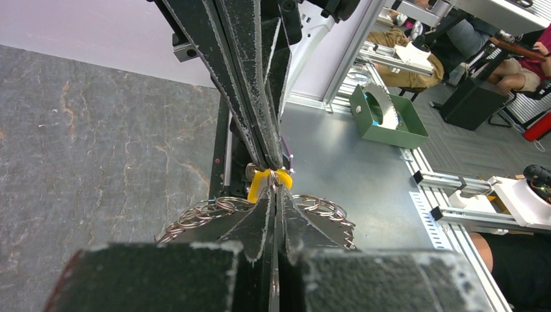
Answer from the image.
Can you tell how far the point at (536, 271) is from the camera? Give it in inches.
About 27.8 in.

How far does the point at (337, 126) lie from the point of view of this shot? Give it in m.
About 0.816 m.

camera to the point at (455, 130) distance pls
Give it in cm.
About 290.0 cm.

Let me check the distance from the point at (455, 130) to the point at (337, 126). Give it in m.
About 2.669 m.

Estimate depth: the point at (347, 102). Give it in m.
About 0.922 m.

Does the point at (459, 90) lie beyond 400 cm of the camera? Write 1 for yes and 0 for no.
0

